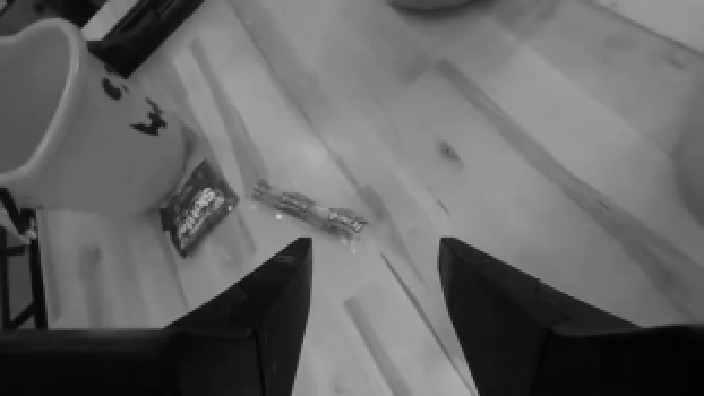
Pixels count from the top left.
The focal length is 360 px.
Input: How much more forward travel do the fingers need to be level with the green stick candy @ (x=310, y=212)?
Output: About 6.8 inches along the axis.
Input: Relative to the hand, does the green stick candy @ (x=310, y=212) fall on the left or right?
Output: Left, judging by the image.
